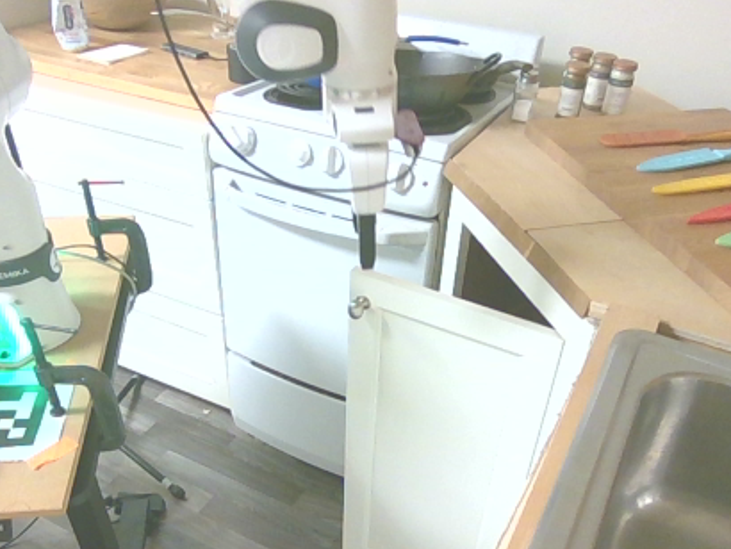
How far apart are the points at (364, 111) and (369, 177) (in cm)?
7.2
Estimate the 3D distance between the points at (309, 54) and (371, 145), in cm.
11.5
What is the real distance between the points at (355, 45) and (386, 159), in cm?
12.3
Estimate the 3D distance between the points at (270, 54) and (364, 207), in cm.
19.1
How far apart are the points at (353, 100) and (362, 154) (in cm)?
6.4
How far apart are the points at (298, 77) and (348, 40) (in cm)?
6.6
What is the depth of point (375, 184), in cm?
78.8
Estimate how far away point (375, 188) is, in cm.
79.0
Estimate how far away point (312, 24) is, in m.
0.723
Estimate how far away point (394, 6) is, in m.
0.750
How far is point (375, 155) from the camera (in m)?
0.775
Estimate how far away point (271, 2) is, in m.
0.721
